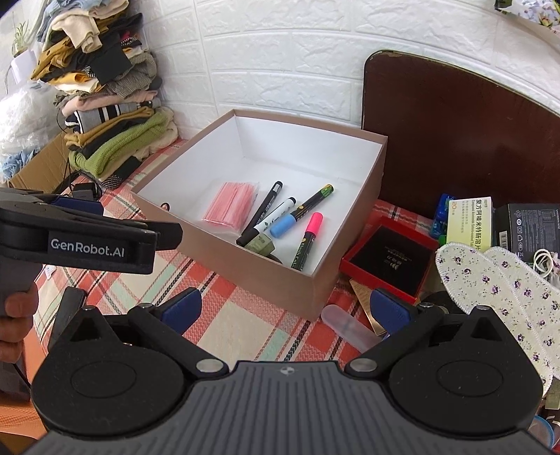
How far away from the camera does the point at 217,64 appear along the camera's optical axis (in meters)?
0.438

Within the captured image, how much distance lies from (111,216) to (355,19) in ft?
1.953

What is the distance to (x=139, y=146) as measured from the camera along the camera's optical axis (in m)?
0.555

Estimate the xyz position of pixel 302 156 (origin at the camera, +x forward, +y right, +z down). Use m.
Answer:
(0.485, 0.026, -0.132)

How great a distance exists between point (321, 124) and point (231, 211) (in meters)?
0.207

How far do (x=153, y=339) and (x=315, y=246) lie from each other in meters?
0.336

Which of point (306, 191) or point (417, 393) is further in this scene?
point (306, 191)

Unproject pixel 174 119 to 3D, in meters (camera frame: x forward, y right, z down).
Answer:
(0.631, -0.312, -0.292)

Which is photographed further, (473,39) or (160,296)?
(160,296)

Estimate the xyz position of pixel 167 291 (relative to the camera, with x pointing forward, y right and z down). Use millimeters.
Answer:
(366, -186, 101)

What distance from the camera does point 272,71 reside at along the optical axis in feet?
1.306

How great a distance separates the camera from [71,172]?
64.6 cm

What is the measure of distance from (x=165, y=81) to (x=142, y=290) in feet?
1.654

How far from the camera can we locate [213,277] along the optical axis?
0.376 meters

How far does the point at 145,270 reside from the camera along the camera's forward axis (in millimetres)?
104

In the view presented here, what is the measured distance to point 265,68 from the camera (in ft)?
1.312

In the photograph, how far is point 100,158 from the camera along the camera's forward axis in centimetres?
46.6

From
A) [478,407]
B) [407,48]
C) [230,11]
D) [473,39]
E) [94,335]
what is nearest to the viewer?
[478,407]

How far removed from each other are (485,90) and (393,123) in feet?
0.498

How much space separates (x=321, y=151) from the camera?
0.451 m

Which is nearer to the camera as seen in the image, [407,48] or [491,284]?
[491,284]

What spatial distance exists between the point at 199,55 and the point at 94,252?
20.24 inches

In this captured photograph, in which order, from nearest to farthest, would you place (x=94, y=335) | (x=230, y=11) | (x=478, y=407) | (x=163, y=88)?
(x=478, y=407) < (x=94, y=335) < (x=230, y=11) < (x=163, y=88)
